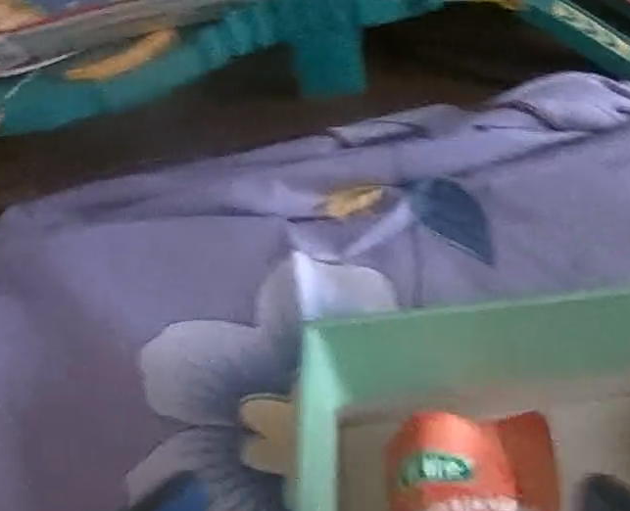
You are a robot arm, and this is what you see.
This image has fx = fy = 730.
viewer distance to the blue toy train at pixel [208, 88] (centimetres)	Not in this picture
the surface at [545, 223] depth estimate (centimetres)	32.3
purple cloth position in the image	[578, 189]
